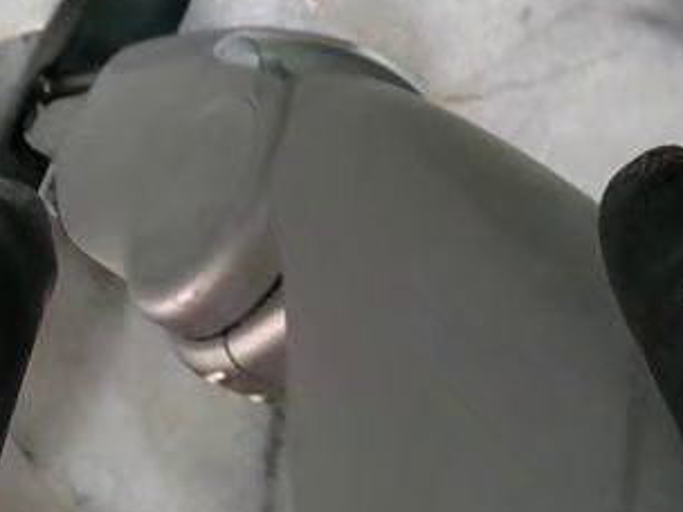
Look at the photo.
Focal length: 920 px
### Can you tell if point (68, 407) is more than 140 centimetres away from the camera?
no

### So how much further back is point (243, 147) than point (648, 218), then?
13.9 centimetres

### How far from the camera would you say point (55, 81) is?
50.5 centimetres

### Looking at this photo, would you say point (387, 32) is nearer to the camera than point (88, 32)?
no

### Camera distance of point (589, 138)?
64.6 centimetres

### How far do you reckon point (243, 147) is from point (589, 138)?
45.9 centimetres

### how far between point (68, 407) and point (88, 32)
25.8 centimetres

